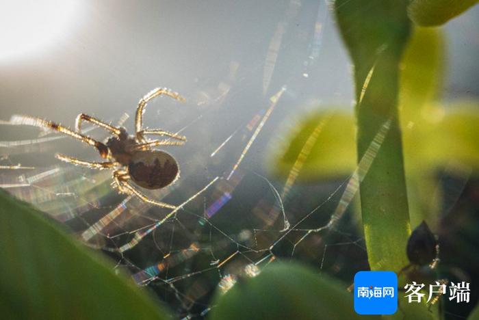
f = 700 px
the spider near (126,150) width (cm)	0.7
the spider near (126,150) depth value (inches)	2.0
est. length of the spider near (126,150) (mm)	12
